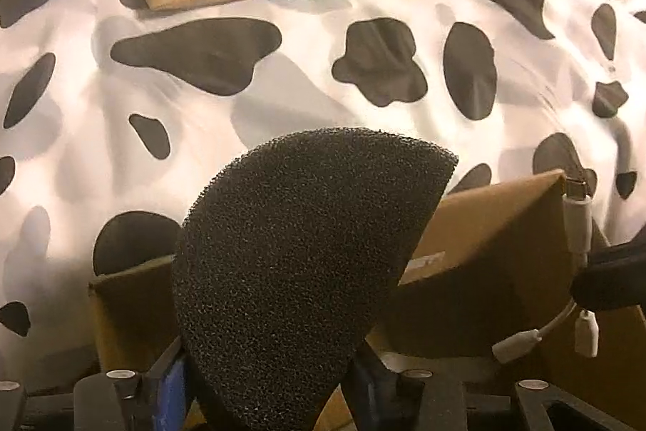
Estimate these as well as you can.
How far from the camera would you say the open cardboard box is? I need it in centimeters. It's roughly 35.4 cm from the lens.
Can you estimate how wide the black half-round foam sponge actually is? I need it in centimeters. Around 5.7 cm, I'd say.
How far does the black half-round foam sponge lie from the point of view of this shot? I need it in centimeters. Somewhere near 13.4 cm.
